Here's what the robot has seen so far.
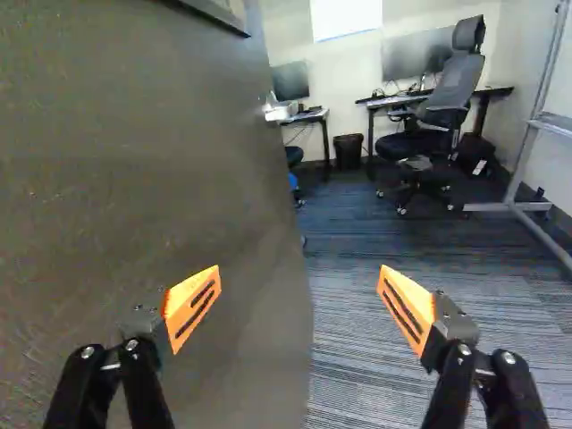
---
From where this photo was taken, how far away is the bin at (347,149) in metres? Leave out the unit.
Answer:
2.66
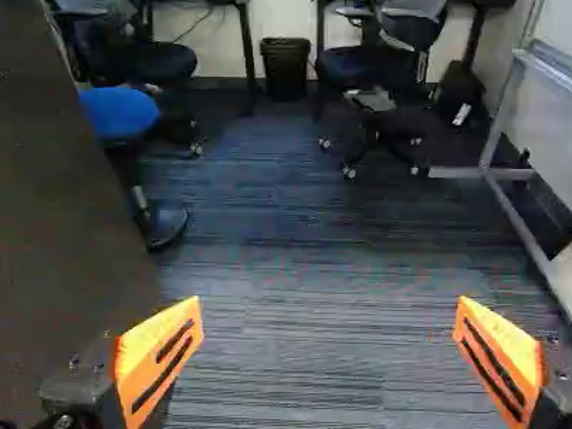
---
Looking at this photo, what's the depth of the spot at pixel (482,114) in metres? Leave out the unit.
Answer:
2.27
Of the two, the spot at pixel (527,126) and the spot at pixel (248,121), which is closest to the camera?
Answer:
spot at pixel (527,126)
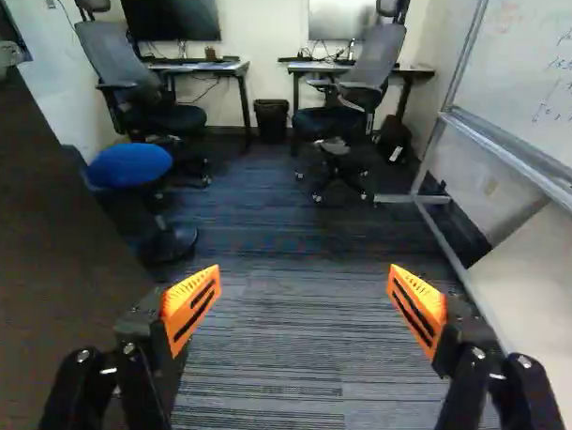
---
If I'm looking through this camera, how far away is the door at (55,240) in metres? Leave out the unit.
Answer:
0.44
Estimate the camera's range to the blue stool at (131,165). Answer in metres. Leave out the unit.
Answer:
0.98
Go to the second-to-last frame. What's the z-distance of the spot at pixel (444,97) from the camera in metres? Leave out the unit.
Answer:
2.42
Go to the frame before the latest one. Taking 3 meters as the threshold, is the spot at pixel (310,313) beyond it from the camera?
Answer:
no
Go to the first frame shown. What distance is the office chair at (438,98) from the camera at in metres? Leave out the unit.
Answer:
1.57
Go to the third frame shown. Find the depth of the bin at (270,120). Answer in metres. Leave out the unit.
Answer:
2.44
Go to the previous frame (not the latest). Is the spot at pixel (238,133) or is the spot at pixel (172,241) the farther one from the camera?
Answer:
spot at pixel (238,133)
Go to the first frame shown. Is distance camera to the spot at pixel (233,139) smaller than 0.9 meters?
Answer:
yes
